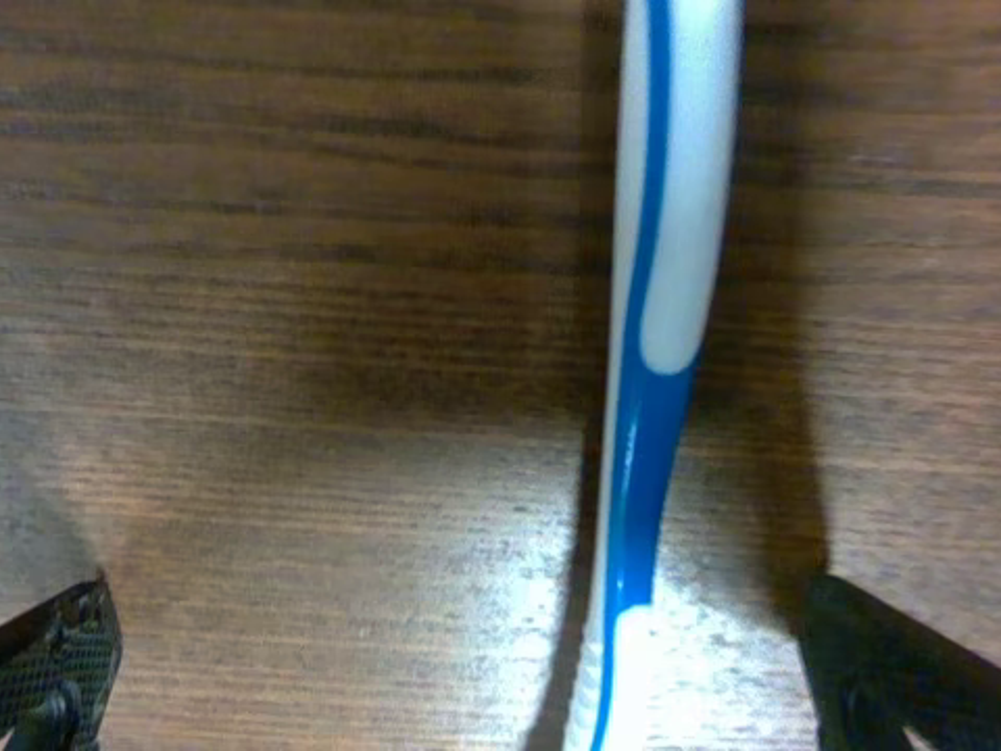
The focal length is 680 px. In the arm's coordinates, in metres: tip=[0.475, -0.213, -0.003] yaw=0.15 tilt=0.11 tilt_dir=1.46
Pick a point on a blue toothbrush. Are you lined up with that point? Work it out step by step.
Blue toothbrush: pixel (680, 32)
Going straight down, the gripper lands at: (438, 607)
Gap right in the picture ≈ 0.022 m
Gap up in the picture ≈ 0.074 m
Picture right, in the arm's axes = (cos(yaw), sin(yaw)) = (cos(0.15), sin(0.15)) = (0.989, 0.149)
Picture up, in the arm's axes = (-sin(yaw), cos(yaw)) = (-0.149, 0.989)
Move = gap right × picture right + gap up × picture up = 0.022 × (0.989, 0.149) + 0.074 × (-0.149, 0.989) = (0.011, 0.076) m
New position = tip + move = (0.475, -0.213) + (0.011, 0.076) = (0.486, -0.137) m
Length of the move = √(0.011² + 0.076²) = 0.077 m
Lined up (within 0.02 m)? 0.077 ≥ 0.02, so no
